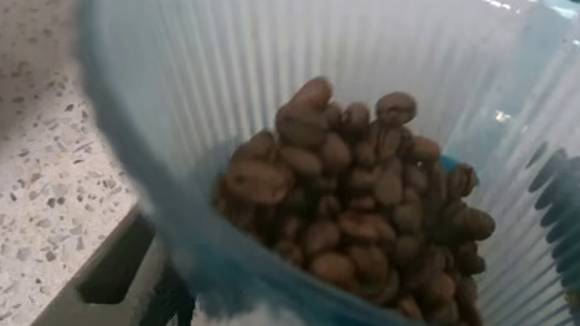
Work out which of the surface at [122, 306] and the surface at [357, 240] is closer to the camera.
a) the surface at [122, 306]
b) the surface at [357, 240]
Answer: a)
distance camera the surface at [151, 253]
a) 54 mm
b) 33 mm
c) 20 mm
d) 89 mm
Answer: d)
What's the camera's distance to the surface at [118, 234]?
a) 92 mm
b) 64 mm
Answer: a)
Am I right that the surface at [44, 259] is closer to the camera than the surface at [430, 301], or not?
a) No
b) Yes
Answer: a)
Guess how far the surface at [82, 223] is from the lens.
a) 329 mm
b) 157 mm
Answer: b)
